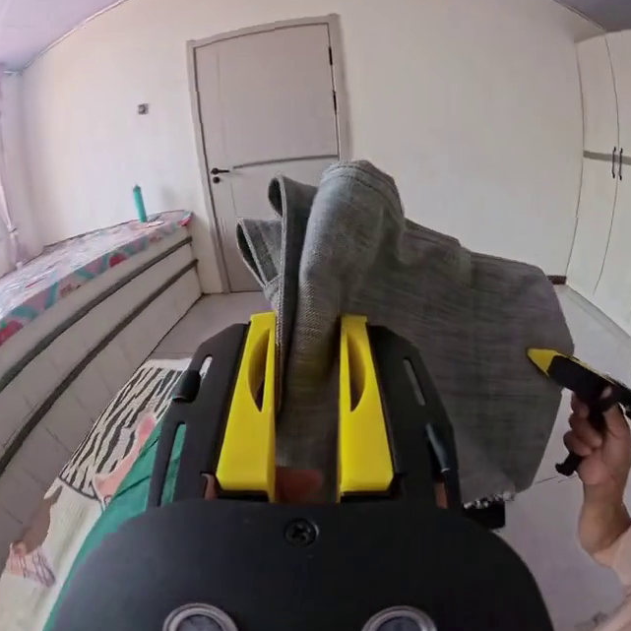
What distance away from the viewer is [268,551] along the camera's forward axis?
0.042m

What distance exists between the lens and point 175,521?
45 millimetres

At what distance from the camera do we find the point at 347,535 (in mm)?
46

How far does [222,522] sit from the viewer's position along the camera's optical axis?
0.151 ft

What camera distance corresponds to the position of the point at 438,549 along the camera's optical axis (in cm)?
4.2

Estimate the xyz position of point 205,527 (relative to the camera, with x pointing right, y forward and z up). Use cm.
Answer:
(-2.3, 4.5, -4.4)

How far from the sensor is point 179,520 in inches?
1.77

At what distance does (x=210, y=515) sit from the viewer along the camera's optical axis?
47 mm

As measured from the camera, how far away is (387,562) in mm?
40

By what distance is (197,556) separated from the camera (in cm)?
3.9
